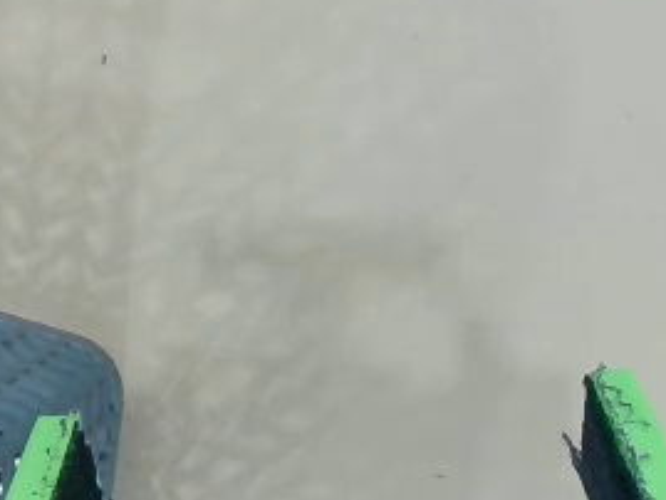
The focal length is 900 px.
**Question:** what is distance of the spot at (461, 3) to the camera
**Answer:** 275mm.

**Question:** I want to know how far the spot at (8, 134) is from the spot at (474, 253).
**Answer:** 162mm.

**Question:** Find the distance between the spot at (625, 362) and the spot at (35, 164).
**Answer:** 210mm.

